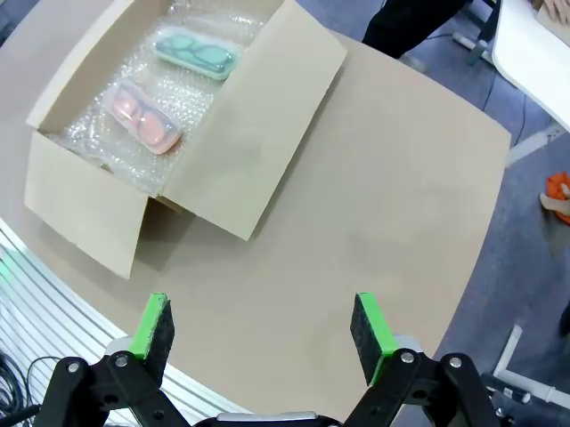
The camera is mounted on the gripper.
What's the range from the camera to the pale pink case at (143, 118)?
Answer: It's about 45.2 centimeters away.
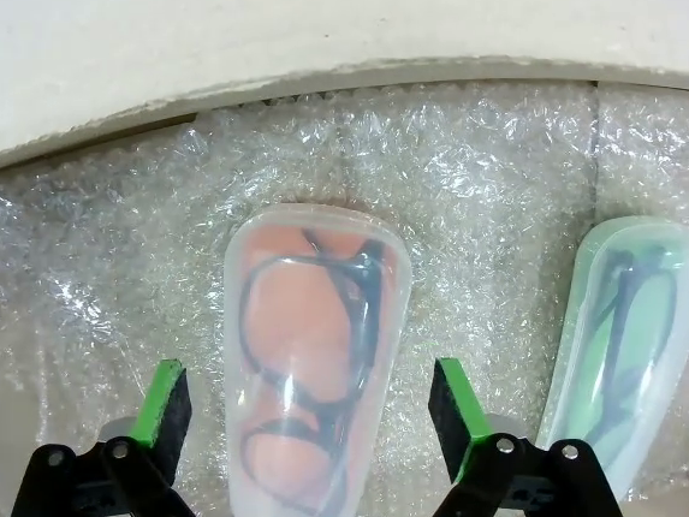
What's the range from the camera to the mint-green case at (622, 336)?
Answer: It's about 14.5 centimeters away.
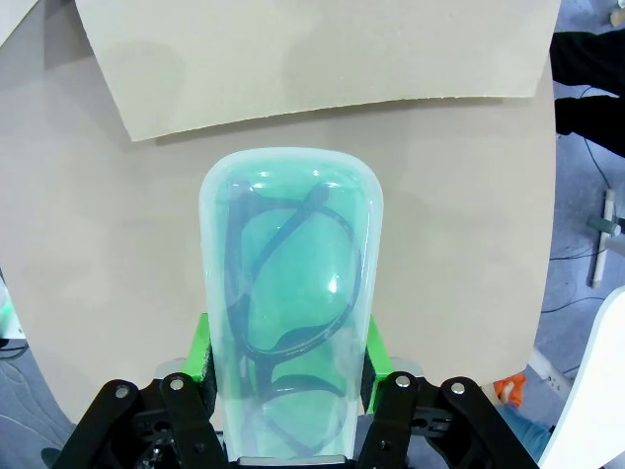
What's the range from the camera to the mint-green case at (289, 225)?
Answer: It's about 11.1 centimeters away.
